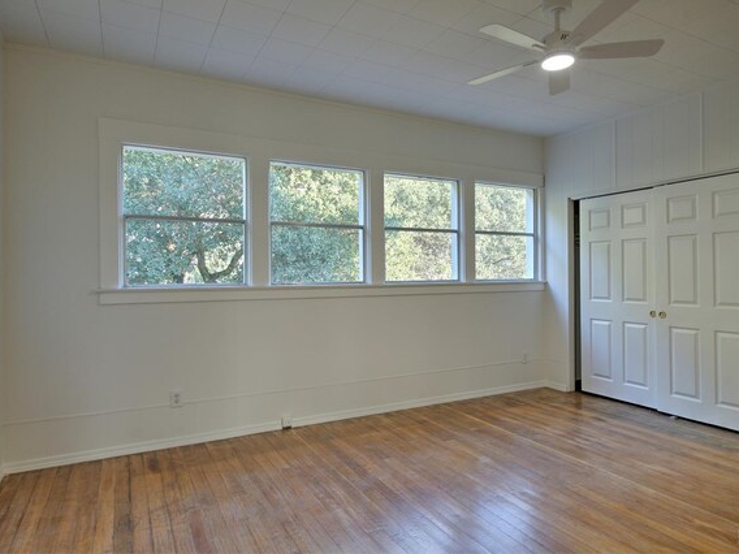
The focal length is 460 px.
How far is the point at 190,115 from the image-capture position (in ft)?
11.9

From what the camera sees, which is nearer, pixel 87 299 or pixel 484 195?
pixel 87 299

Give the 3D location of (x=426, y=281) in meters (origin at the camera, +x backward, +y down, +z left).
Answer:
(-4.68, 0.05, -0.58)

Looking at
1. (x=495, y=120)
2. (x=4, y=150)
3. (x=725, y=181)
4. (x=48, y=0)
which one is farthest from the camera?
(x=495, y=120)

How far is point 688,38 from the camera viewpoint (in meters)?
3.02

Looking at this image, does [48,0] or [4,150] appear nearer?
[48,0]

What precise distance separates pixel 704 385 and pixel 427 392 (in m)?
2.42

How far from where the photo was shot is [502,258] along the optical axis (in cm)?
522

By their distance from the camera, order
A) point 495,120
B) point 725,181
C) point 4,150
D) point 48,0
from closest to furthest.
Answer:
point 48,0 < point 4,150 < point 725,181 < point 495,120

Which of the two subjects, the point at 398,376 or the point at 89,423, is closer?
the point at 89,423

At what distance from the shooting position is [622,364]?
4683mm

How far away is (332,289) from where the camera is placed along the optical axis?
13.6 ft

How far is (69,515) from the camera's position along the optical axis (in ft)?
8.20

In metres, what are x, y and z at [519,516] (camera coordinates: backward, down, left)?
(-2.49, 1.30, -0.81)

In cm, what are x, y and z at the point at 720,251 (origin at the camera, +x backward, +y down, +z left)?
(-386, -21, -294)

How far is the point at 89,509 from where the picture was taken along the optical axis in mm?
2569

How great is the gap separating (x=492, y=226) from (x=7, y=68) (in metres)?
4.43

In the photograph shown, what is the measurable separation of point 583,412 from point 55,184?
4.79 m

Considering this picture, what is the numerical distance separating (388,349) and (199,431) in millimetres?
1810

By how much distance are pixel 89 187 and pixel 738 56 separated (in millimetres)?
4744

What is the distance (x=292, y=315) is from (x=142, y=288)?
119cm

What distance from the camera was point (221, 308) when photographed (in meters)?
3.70

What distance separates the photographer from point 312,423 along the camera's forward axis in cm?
403
